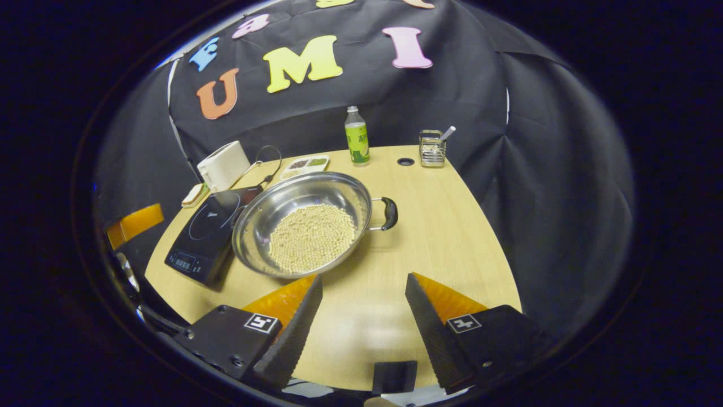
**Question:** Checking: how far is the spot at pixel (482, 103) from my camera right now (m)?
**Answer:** 0.56 m

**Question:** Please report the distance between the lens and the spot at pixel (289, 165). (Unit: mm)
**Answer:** 625 mm

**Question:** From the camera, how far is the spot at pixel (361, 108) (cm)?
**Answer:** 66 cm

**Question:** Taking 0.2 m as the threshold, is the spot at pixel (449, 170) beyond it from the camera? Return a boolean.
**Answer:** true

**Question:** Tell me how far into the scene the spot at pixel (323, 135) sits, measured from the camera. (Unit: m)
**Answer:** 0.75 m

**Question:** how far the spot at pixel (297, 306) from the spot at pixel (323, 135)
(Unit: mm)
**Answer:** 812 mm

